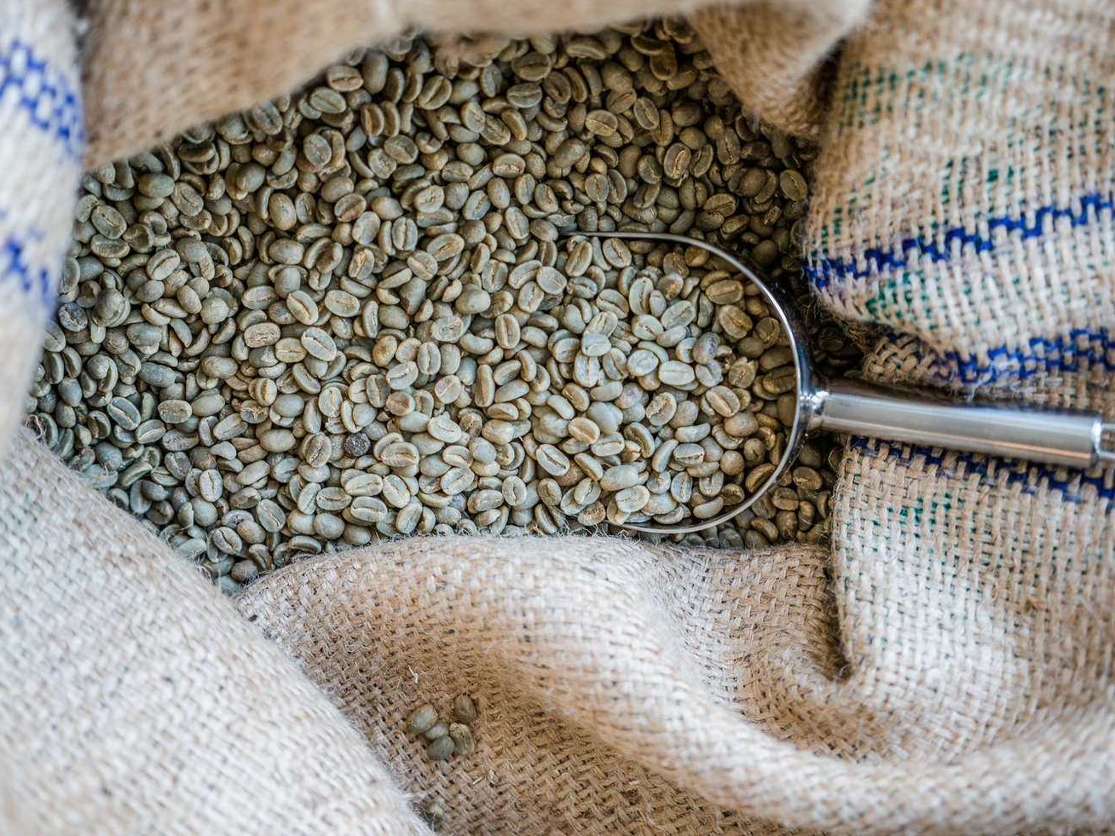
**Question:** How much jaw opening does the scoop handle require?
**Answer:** 0.5 in

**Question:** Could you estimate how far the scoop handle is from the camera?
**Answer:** 14.7 in

